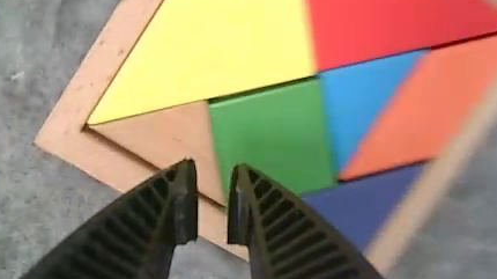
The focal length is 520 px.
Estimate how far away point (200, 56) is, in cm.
17.4
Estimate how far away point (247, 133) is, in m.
0.18
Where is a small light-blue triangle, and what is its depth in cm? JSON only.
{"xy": [357, 90], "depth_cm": 18.6}
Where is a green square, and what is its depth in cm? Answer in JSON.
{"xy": [272, 130], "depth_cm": 18.1}
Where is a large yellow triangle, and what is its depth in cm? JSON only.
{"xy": [229, 31], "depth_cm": 17.5}
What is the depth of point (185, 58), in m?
0.17
